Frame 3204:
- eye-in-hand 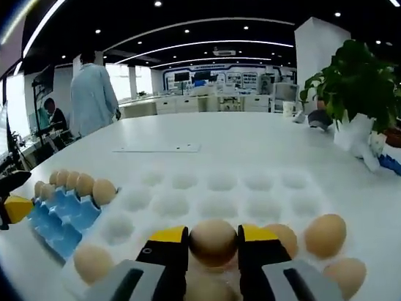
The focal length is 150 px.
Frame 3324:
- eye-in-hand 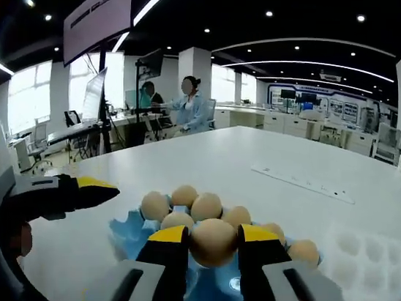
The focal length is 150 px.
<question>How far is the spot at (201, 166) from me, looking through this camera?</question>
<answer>About 17.0 in</answer>
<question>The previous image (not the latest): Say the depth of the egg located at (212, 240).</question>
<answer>About 3.6 in</answer>
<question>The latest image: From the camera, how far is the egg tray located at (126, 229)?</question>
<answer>About 7.0 in</answer>
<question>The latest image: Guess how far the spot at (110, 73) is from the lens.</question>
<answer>About 138.8 in</answer>
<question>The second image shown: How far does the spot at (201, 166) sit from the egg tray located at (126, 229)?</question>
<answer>About 11.1 in</answer>
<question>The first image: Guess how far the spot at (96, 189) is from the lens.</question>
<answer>About 7.5 in</answer>
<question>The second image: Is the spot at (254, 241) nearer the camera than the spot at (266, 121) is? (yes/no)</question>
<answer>Yes</answer>
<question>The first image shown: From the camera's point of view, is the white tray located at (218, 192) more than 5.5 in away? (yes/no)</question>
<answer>Yes</answer>
